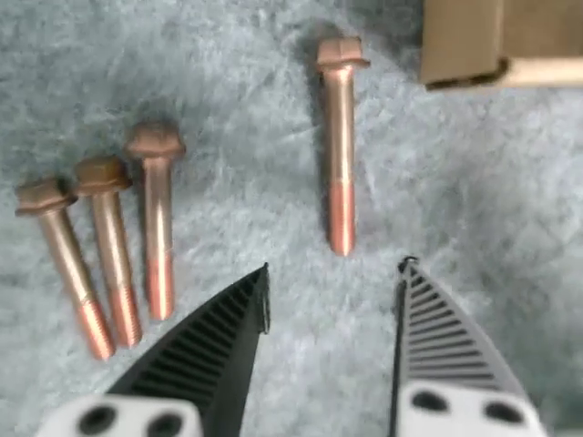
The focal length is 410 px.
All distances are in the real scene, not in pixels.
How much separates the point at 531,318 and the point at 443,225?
0.180 ft

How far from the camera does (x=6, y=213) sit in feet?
0.51

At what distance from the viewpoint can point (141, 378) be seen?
0.08m

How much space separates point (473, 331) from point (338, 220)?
0.07m

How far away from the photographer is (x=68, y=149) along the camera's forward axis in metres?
0.15

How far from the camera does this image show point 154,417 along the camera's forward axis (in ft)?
0.24

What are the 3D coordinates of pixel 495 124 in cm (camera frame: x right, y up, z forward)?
(7.2, 3.3, 14.6)

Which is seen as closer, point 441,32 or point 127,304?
point 441,32

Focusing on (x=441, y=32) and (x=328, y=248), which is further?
(x=328, y=248)

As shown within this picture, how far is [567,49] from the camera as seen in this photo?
13.6 centimetres

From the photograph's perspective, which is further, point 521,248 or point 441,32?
point 521,248

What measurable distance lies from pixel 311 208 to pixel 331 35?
2.35 inches

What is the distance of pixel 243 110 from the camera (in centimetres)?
14.5

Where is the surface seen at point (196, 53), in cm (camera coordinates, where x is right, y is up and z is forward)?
(-3.2, 5.6, 14.0)

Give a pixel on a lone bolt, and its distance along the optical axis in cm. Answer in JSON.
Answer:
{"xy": [338, 149], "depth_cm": 14.2}

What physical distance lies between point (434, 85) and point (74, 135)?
125 millimetres

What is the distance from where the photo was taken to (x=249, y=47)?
5.51 inches

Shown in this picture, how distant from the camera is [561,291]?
6.40 inches
